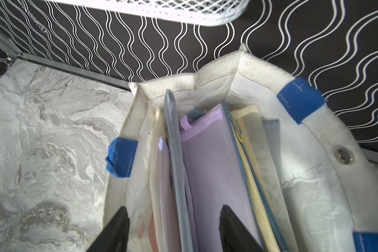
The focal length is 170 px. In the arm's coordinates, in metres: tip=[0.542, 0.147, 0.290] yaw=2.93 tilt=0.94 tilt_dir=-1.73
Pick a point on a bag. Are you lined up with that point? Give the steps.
Bag: pixel (305, 169)
Where the gripper would land if lowered vertically: (186, 214)
Error right in the picture ≈ 0.139 m
Error up in the picture ≈ 0.044 m
Picture right, in the arm's axes = (cos(yaw), sin(yaw)) = (cos(2.93), sin(2.93)) = (-0.978, 0.210)
Picture up, in the arm's axes = (-sin(yaw), cos(yaw)) = (-0.210, -0.978)
Move = error right · picture right + error up · picture up = 0.139 · (-0.978, 0.210) + 0.044 · (-0.210, -0.978) = (-0.145, -0.014) m
New position = tip + move = (0.542, 0.147) + (-0.145, -0.014) = (0.397, 0.133) m
Distance to move = √((-0.145)² + (-0.014)²) = 0.146 m
Lined up (within 0.02 m)? 0.146 ≥ 0.02, so no
